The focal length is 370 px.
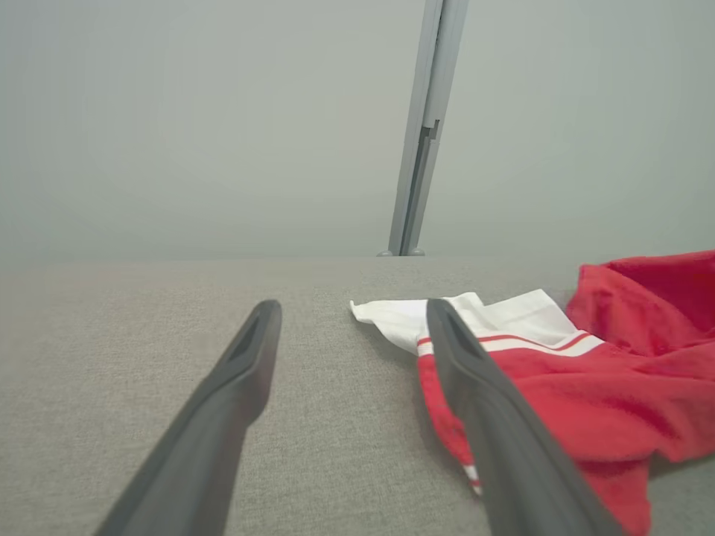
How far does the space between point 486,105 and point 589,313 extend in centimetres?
52.8

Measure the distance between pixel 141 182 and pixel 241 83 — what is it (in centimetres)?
22.6

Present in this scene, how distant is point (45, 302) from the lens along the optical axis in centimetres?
30.8

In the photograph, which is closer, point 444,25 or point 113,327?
point 113,327

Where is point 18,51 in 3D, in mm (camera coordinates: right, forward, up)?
(-453, 481, 291)

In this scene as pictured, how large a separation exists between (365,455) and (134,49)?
609 mm

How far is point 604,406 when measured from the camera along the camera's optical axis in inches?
7.92

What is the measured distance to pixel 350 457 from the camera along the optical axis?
201 mm

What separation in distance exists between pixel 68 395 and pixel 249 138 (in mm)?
487

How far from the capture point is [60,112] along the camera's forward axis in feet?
1.723

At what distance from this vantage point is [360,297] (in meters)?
0.354

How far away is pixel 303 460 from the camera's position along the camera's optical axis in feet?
0.646

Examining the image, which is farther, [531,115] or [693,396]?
[531,115]

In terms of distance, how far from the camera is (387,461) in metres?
0.200

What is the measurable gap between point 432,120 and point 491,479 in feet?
2.313

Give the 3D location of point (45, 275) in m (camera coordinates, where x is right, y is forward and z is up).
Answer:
(-0.305, 0.353, -0.008)

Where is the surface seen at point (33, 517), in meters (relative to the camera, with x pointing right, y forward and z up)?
(-0.152, 0.159, -0.116)

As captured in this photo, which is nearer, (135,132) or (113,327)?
(113,327)

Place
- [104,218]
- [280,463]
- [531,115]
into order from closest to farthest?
[280,463] < [104,218] < [531,115]

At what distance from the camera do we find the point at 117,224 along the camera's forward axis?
616 millimetres

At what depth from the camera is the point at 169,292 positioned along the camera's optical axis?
338 mm

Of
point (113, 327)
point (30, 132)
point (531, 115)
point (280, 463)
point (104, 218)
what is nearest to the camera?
point (280, 463)
